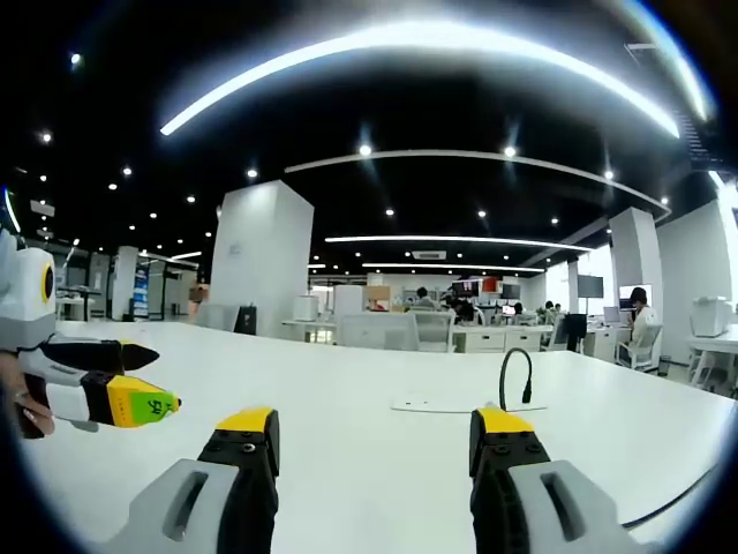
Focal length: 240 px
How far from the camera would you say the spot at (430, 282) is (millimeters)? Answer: Roughly 5322 mm.
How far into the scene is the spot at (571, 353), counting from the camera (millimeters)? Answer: Roughly 784 mm.
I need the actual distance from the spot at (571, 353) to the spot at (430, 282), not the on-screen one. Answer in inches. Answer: Roughly 180.6 in.
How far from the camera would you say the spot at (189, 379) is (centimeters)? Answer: Roughly 40.9 cm.
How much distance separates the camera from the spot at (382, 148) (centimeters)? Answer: Roughly 271.5 cm.
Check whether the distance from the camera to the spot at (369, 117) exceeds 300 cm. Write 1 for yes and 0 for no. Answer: 0
